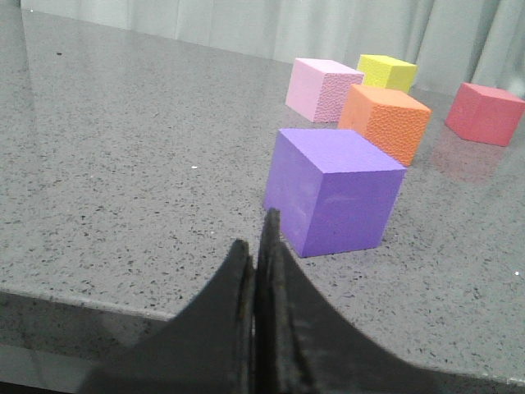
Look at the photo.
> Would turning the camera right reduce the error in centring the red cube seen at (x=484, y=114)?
yes
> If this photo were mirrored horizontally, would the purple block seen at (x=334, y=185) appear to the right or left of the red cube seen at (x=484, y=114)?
right
